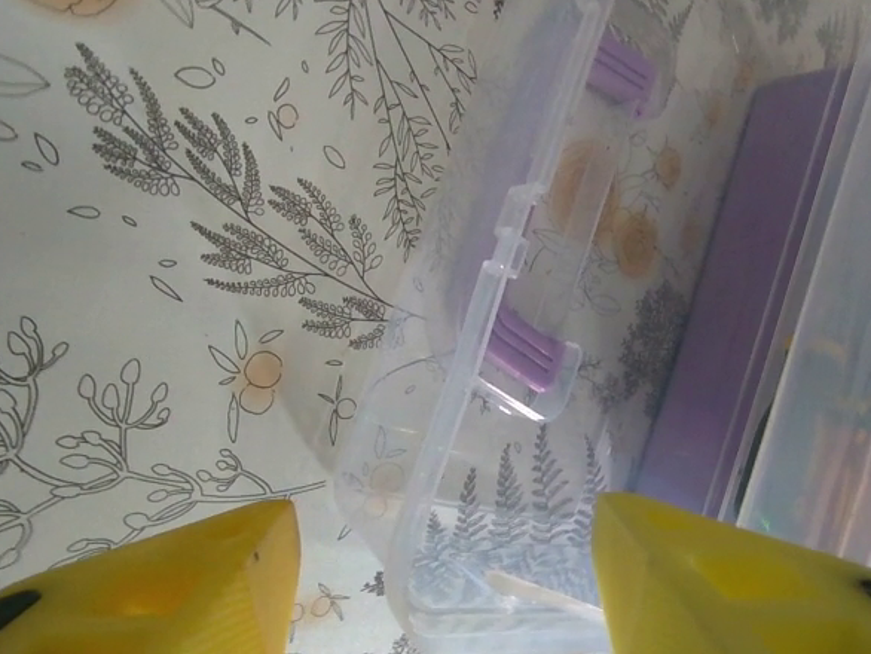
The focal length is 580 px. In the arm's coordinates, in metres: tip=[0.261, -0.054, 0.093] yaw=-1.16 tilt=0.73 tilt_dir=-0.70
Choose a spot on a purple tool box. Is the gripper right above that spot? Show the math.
Purple tool box: pixel (792, 118)
Going straight down, the gripper lands at: (259, 407)
Gap right in the image ≈ 0.249 m
Gap up in the image ≈ 0.094 m
Image right, in the arm's axes = (cos(yaw), sin(yaw)) = (cos(-1.16), sin(-1.16)) = (0.399, -0.917)
Image up, in the arm's axes = (-sin(yaw), cos(yaw)) = (0.917, 0.399)
Move = gap right × image right + gap up × image up = 0.249 × (0.399, -0.917) + 0.094 × (0.917, 0.399) = (0.186, -0.191) m
Target = tip + move = (0.261, -0.054) + (0.186, -0.191) = (0.447, -0.245) m
Distance to move = √(0.186² + (-0.191)²) = 0.267 m
Lined up (within 0.02 m)? 0.267 ≥ 0.02, so no
